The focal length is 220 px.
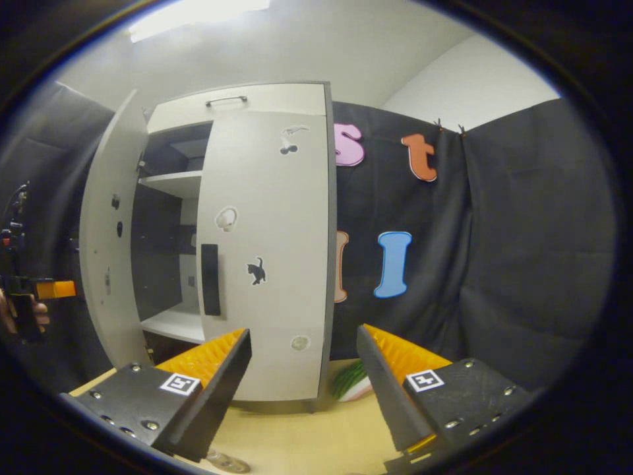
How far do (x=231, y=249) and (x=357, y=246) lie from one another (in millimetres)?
532

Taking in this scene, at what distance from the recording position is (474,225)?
846 millimetres

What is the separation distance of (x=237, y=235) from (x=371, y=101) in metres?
2.67

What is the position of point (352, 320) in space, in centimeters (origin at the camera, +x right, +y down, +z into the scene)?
(15.7, 39.4, 82.0)

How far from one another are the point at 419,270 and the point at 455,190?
0.49m

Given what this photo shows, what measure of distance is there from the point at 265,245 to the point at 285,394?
426mm

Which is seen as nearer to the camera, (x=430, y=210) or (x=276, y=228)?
(x=276, y=228)

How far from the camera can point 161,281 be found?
0.52 m

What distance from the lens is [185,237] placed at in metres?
0.66

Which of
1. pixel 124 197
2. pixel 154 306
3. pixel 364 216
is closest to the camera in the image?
pixel 124 197

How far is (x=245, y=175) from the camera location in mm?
401

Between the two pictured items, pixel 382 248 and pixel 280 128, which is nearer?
pixel 280 128

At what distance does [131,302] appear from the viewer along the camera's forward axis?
0.35m

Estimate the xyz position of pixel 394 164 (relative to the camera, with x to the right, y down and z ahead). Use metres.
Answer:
(0.347, -0.362, 0.835)

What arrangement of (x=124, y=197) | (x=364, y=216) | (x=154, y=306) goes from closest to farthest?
(x=124, y=197)
(x=154, y=306)
(x=364, y=216)

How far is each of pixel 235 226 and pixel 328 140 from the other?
29.4 centimetres

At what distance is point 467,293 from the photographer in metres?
0.82

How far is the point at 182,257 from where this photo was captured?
25.81 inches

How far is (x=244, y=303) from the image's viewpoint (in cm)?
38.7

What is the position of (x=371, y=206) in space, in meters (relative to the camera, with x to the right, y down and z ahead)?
(0.222, -0.142, 0.818)

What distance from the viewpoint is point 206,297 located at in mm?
364

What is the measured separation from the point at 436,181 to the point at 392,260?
493mm
